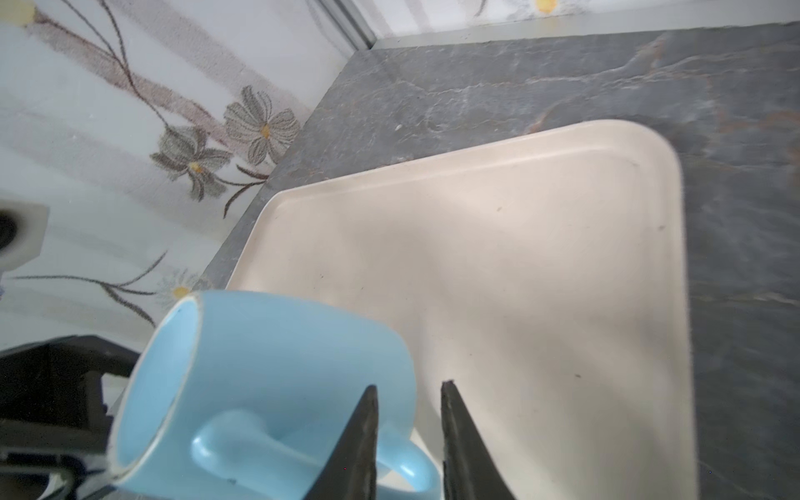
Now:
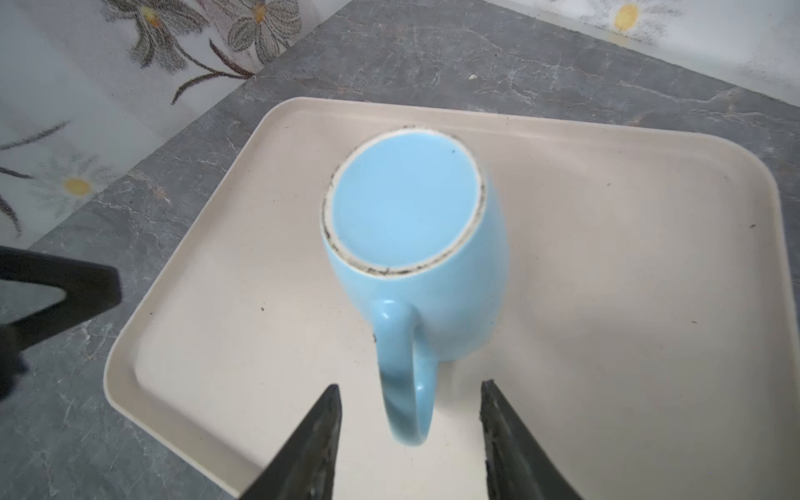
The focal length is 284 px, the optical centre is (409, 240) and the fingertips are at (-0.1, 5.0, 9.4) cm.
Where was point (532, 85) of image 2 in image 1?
[444, 117]
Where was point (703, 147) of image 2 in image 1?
[601, 136]
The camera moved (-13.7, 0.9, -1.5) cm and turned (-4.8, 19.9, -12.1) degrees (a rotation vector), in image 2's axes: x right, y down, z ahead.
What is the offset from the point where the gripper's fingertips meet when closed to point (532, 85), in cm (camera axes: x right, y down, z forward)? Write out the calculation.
In image 1: (444, 117)
Lens distortion: small
Without the rotation = (444, 117) rotated by (4.8, -19.9, 12.1) degrees = (373, 87)
Disparity in x = 373 - 532 = -159 px
Pixels from centre = 373 - 409 = -36 px
Depth = (focal length * move right - pixels from centre * move ahead) / disparity = (284 * (-13.7) - (-36) * (-1.5)) / (-159) = (-3890.8 - 54) / (-159) = -3944.8 / (-159) = 24.8 cm
Right of the camera: about 10.8 cm
Down from the camera: about -12.7 cm
Offset = (right, down, depth) - fingertips = (10.8, -12.7, 24.8) - (-0.1, 5.0, 9.4) = (10.9, -17.7, 15.4) cm
Would closing now pinch that exact spot? no
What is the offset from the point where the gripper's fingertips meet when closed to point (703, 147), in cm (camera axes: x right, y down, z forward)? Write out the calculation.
In image 1: (601, 136)
Lens distortion: small
Without the rotation = (601, 136) rotated by (4.8, -19.9, 12.1) degrees = (501, 155)
Disparity in x = 501 - 703 = -202 px
Pixels from centre = 501 - 409 = 92 px
Depth = (focal length * move right - pixels from centre * move ahead) / disparity = (284 * (-13.7) - 92 * (-1.5)) / (-202) = (-3890.8 - (-138)) / (-202) = -3752.8 / (-202) = 18.6 cm
Right of the camera: about 19.3 cm
Down from the camera: about -5.7 cm
Offset = (right, down, depth) - fingertips = (19.3, -5.7, 18.6) - (-0.1, 5.0, 9.4) = (19.4, -10.7, 9.2) cm
Would closing now pinch that exact spot? no
